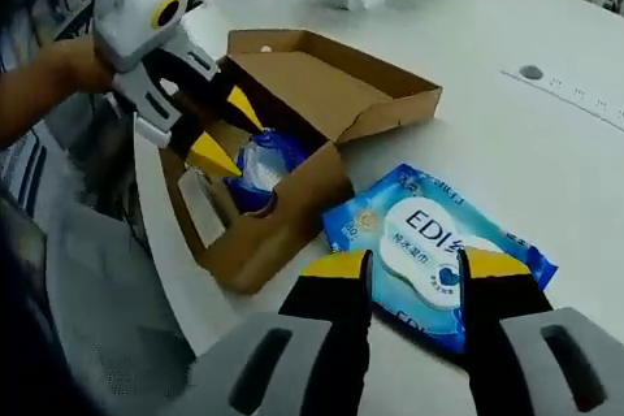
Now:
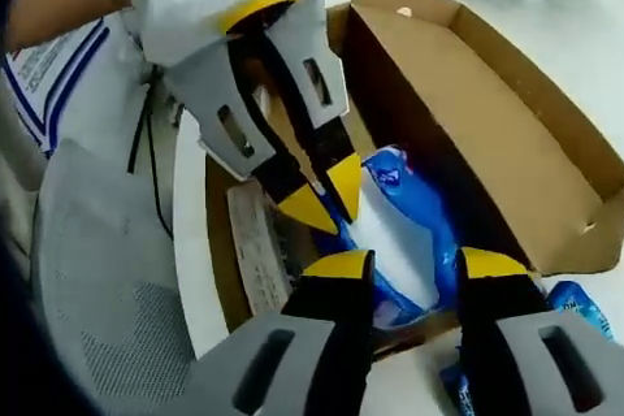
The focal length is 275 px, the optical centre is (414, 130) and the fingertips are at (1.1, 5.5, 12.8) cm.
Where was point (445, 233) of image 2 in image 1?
[296, 155]
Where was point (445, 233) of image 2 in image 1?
[296, 155]
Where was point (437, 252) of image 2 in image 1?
[293, 166]
